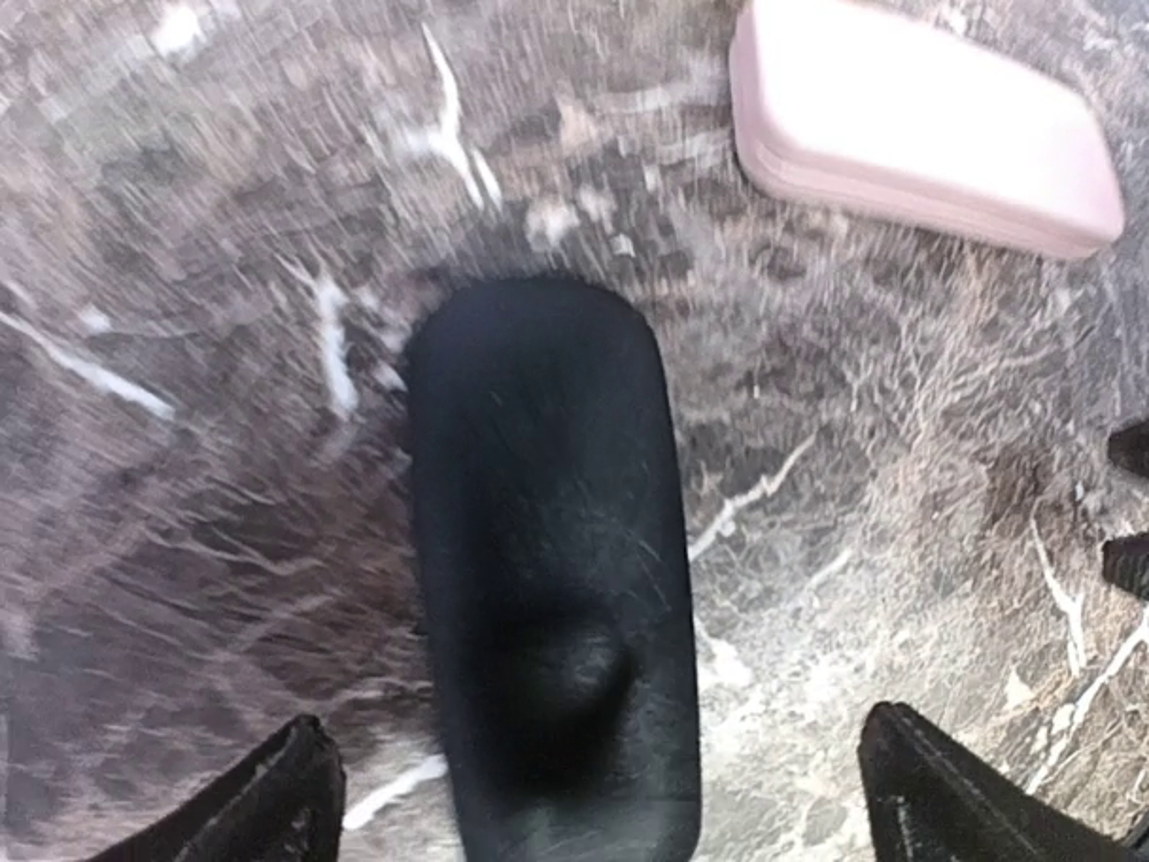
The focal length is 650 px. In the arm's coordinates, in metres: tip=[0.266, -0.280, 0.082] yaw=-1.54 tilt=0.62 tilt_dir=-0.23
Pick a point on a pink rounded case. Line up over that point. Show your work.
Pink rounded case: at (872, 110)
Going straight down, the gripper lands at: (572, 696)
Error right in the image: about 0.095 m
Error up in the image: about 0.156 m
Image right, in the arm's axes = (cos(yaw), sin(yaw)) = (cos(-1.54), sin(-1.54)) = (0.031, -1.000)
Image up, in the arm's axes = (-sin(yaw), cos(yaw)) = (1.000, 0.031)
Move = error right * image right + error up * image up = 0.095 * (0.031, -1.000) + 0.156 * (1.000, 0.031) = (0.159, -0.090) m
Goal = tip + move = (0.266, -0.280) + (0.159, -0.090) = (0.425, -0.370) m
Length of the move = sqrt(0.159^2 + (-0.090)^2) = 0.183 m
Lined up before moving (within 0.02 m)? 0.183 >= 0.02, so no
